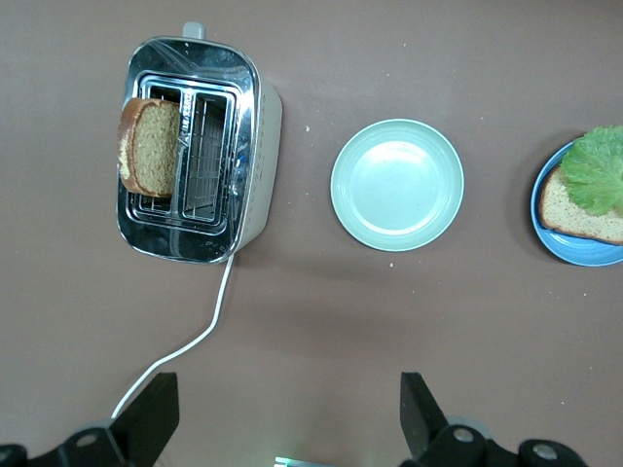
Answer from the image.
Measured point to point, the toaster slice at column 149, row 147 and the blue plate at column 584, row 254 are 0.627m apart.
Of pixel column 105, row 344 and the blue plate at column 584, row 254, the one farther from the camera is pixel column 105, row 344.
The segment joining pixel column 165, row 281 and pixel column 554, row 385 has a length of 0.678m.
Of pixel column 459, row 321 and the toaster slice at column 149, row 147, the one in front from the camera's view is the toaster slice at column 149, row 147.
